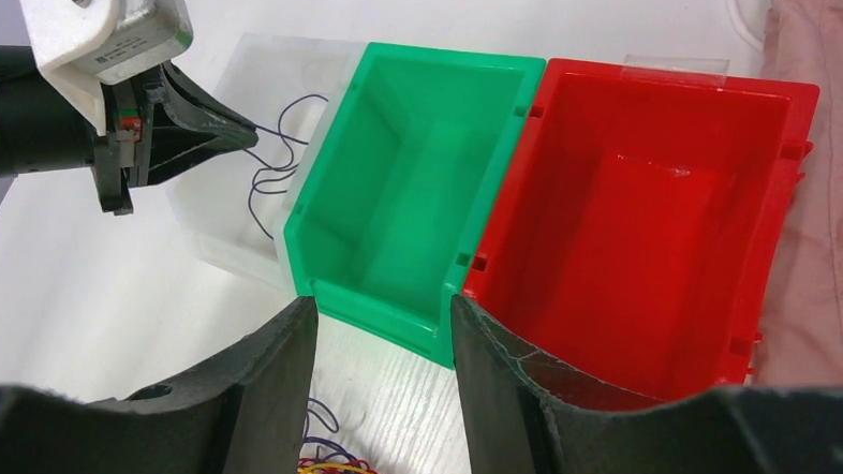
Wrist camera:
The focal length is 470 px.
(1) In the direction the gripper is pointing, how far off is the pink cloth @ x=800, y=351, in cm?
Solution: 2.1
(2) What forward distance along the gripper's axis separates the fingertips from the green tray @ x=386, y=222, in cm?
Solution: 15.8
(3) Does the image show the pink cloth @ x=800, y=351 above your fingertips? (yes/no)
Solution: no
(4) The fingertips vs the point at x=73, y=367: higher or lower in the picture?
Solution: higher
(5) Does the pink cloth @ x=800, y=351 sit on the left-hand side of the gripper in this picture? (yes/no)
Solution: no
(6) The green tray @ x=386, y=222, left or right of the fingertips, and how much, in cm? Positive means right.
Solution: +0.2
